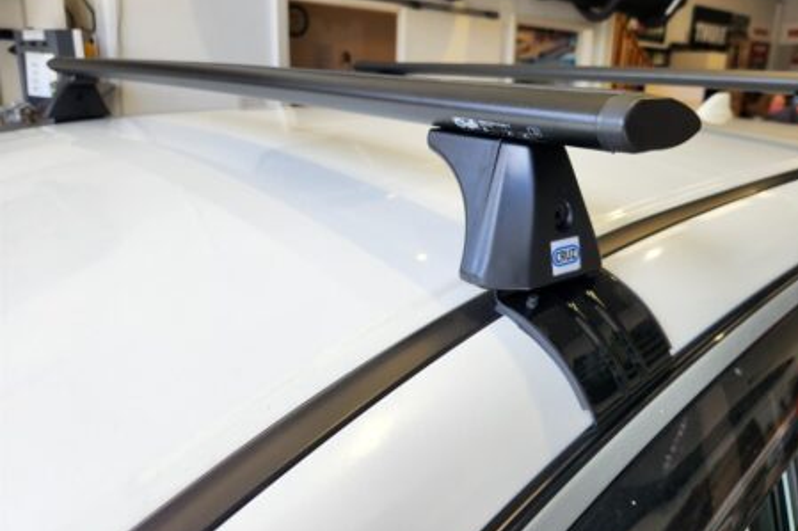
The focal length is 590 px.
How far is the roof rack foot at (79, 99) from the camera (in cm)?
113.7
